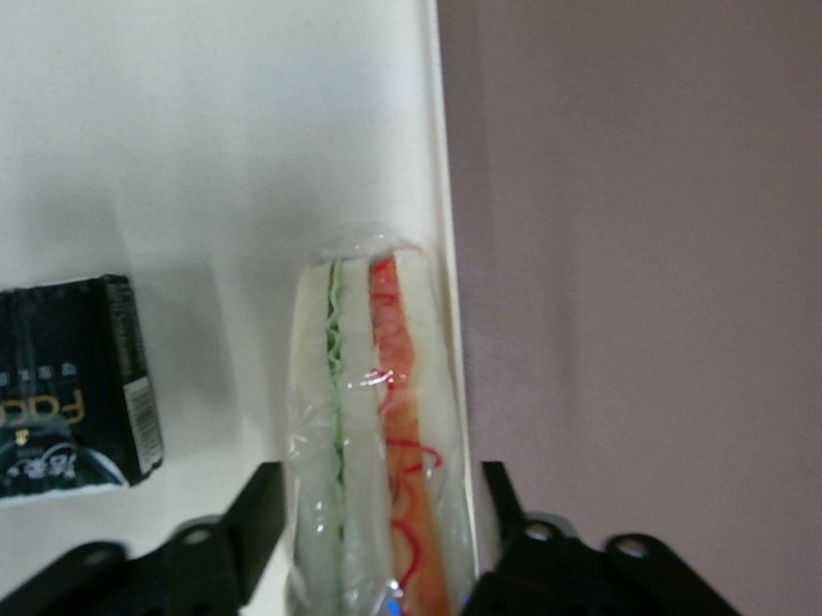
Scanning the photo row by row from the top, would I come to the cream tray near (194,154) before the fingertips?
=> yes
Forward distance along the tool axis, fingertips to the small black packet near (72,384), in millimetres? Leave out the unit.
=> 8
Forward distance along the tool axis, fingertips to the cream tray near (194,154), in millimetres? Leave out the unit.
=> 47
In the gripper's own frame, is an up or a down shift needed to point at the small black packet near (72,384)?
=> up
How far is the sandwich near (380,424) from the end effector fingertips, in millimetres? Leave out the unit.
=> 18
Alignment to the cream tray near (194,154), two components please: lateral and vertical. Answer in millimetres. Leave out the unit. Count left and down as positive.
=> (76, -107)
